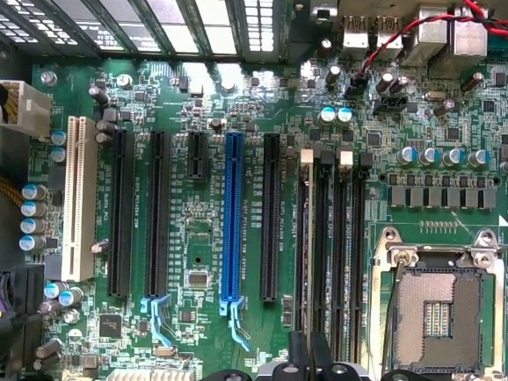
Prompt: Planning a pinch grasp on the empty CPU socket located at (440, 307): how wide is it?
Response: 1.8in

Prompt: Estimate depth: the ram located at (310, 262).
Response: 7.5in

Prompt: Give me the range from the camera to the empty CPU socket located at (440, 307).
Response: 7.7in

